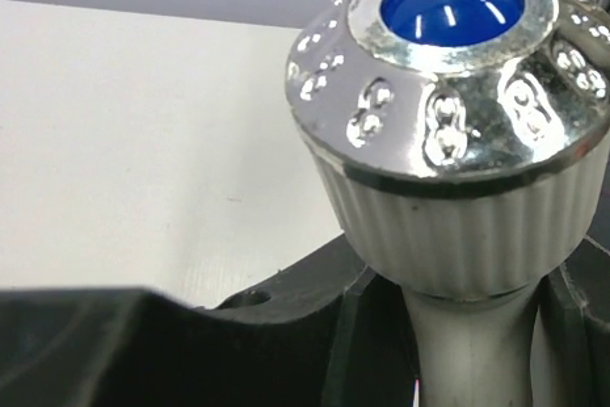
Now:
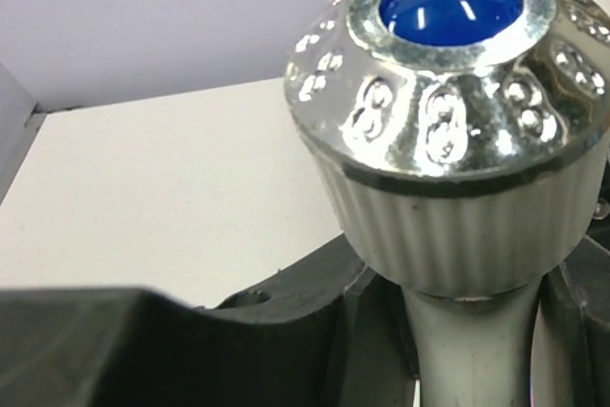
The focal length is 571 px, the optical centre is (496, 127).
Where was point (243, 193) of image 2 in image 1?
[79, 131]
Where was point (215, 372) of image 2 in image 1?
on the gripper
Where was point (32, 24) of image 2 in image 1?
out of view
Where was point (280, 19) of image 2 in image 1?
out of view
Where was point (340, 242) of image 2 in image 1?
on the gripper
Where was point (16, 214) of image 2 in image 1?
out of view
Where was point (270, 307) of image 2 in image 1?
on the gripper
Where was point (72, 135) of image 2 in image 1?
out of view
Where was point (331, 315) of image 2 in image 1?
on the gripper
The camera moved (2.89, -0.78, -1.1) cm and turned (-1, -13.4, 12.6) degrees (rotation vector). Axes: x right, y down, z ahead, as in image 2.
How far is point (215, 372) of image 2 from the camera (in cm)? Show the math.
Same point in image 1: it moves with the camera, so can't triangulate
Estimated depth ≈ 4.1 cm
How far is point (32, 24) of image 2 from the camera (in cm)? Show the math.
Same point in image 1: out of view, so can't triangulate
Estimated depth ≈ 77.3 cm
